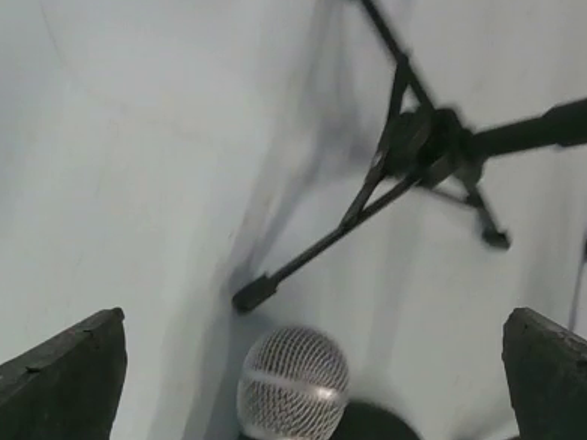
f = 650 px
Who's closer to the camera, pixel (171, 15) or pixel (365, 277)? Pixel (171, 15)
Tell me the distance from the viewpoint to pixel (341, 254). A rough figure will do. Don't use digits. Thirty-five centimetres
What's the camera depth reading for pixel (165, 132)? A rough figure will do. Don't use digits. Thirty centimetres
What distance is pixel (394, 144) from the camera at? A rough figure will do. Don't use digits. Thirty-one centimetres
Depth estimate for pixel (346, 299), please. A rough figure will do. Don't use digits. Thirty-five centimetres
How far away from the viewer does pixel (440, 165) sit? A rough figure will do. Don't use digits. Thirty centimetres
